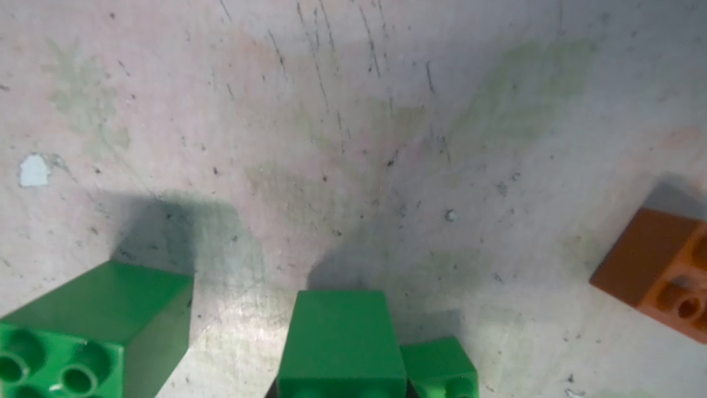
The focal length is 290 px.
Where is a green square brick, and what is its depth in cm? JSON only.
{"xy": [343, 377], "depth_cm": 6.7}
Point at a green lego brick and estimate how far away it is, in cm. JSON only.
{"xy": [442, 374], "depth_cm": 10.0}
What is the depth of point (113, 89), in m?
0.094
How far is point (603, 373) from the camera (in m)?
0.120
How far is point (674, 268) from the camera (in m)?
0.091
